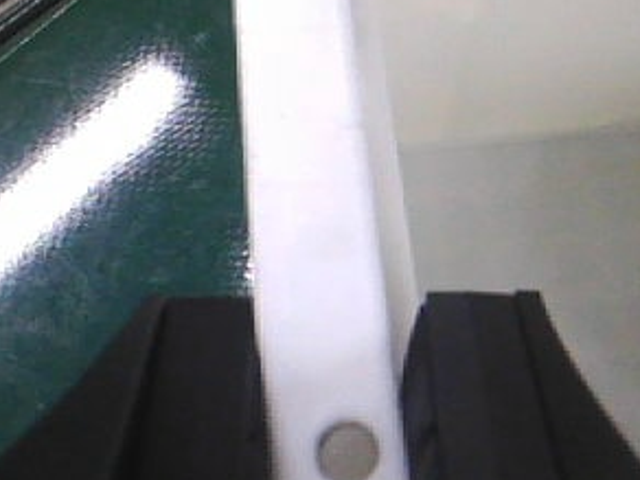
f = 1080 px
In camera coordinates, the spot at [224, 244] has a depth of 41 centimetres.
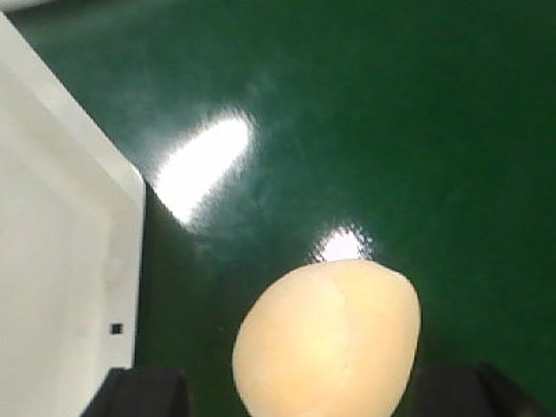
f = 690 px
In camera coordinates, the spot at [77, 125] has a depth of 37 centimetres.
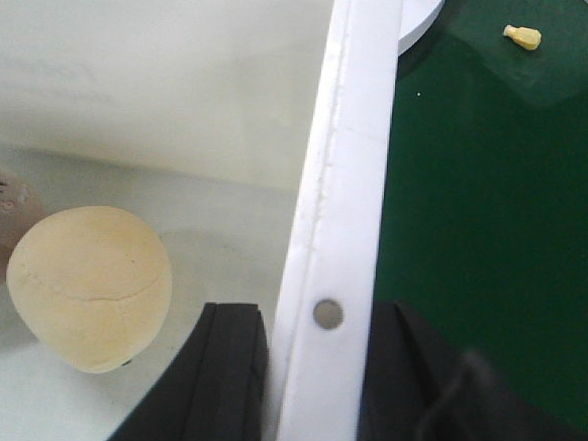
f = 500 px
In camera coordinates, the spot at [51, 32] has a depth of 23 centimetres.
